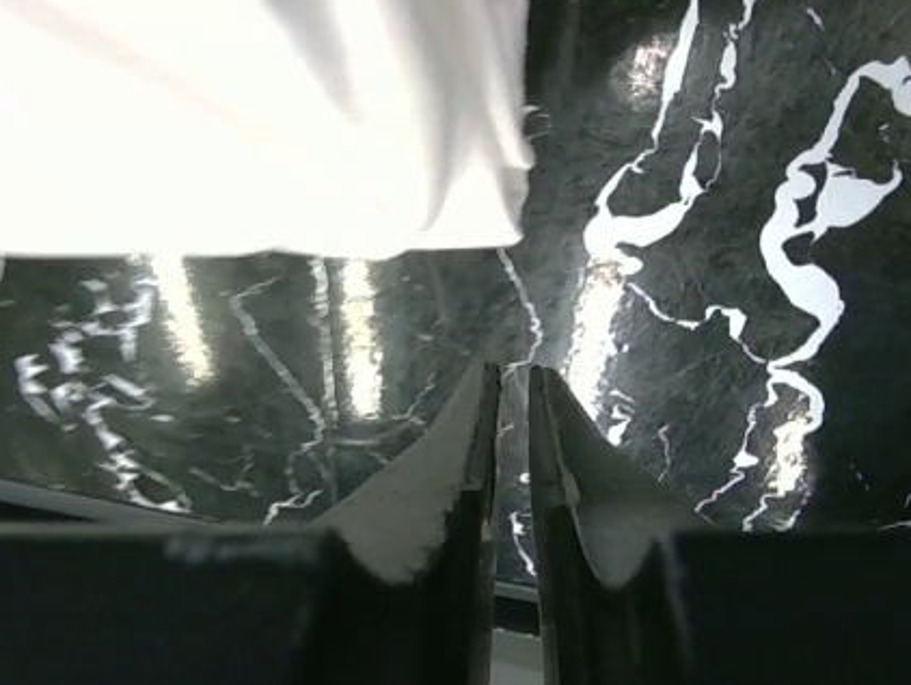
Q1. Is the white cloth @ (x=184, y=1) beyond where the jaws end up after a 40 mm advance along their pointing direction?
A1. no

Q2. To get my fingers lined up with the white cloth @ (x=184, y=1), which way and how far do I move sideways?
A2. I'd say 1.8 in to the left.

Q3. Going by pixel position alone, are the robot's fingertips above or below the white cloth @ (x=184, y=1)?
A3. In the frame, the robot's fingertips are below the white cloth @ (x=184, y=1).

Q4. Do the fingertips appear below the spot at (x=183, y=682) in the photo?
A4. No.

